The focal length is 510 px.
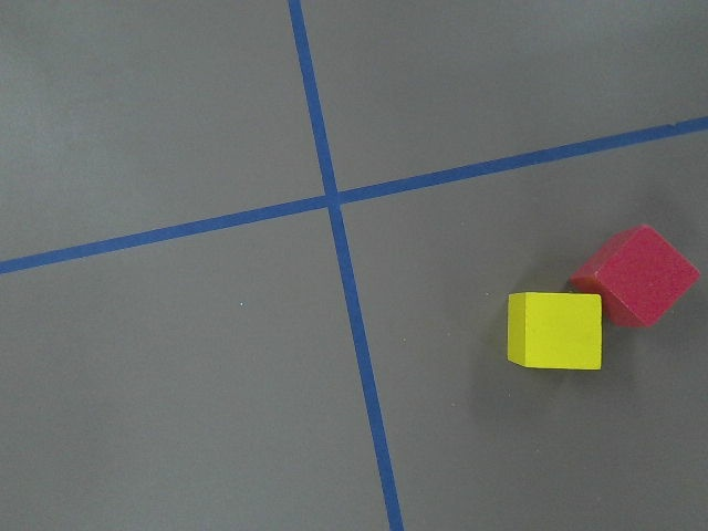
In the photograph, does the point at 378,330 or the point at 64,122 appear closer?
the point at 378,330

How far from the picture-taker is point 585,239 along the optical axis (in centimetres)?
38.9

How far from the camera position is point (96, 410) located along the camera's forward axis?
0.40 m

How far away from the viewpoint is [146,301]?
40.7 centimetres

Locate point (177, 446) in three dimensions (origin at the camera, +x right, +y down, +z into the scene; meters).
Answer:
(-0.137, 0.138, 0.397)

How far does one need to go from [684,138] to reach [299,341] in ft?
1.09

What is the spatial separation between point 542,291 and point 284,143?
0.23 meters

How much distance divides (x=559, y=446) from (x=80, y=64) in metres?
0.49

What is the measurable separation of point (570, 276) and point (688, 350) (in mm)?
101

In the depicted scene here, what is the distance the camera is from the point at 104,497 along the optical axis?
39.8cm

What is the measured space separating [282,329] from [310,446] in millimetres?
91

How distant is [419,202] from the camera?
39.9cm

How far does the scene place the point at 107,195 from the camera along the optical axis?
41.5 centimetres

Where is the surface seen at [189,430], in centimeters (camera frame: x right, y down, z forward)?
(-12.7, 12.6, 39.8)

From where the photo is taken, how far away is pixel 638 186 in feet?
1.28

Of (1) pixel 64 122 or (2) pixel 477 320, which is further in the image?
(1) pixel 64 122

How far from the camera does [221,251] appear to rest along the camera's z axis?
40.6 cm

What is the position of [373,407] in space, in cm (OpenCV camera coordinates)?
(1.5, 10.6, 39.0)

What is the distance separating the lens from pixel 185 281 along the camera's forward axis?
40.6 cm

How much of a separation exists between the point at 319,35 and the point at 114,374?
316 millimetres
